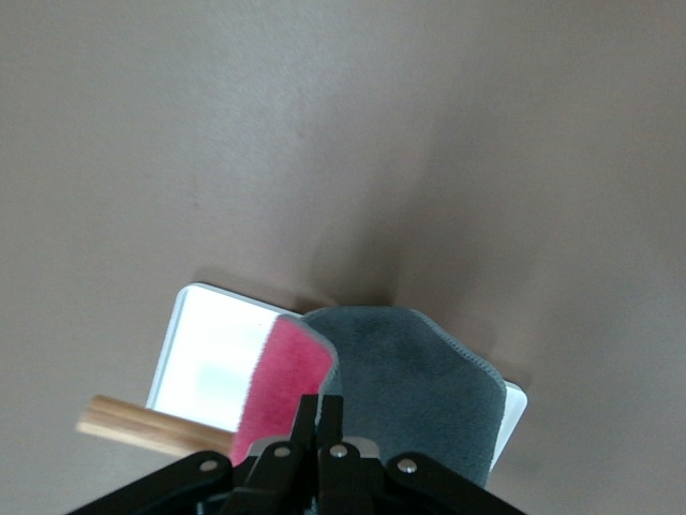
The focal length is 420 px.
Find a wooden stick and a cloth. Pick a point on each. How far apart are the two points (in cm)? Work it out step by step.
Wooden stick: at (140, 423), depth ≈ 16.8 cm
Cloth: at (418, 376), depth ≈ 20.5 cm
Difference across the image ≈ 12.0 cm
Depth difference = 20.5 - 16.8 = 3.7 cm
Distance = sqrt(difference across the image^2 + depth difference^2) = sqrt(12.0^2 + 3.7^2) = 12.6 cm
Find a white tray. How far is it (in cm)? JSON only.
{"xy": [215, 358], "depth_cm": 26.3}
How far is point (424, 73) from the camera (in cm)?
23.1
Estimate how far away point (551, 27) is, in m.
0.228
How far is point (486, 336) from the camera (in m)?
0.273
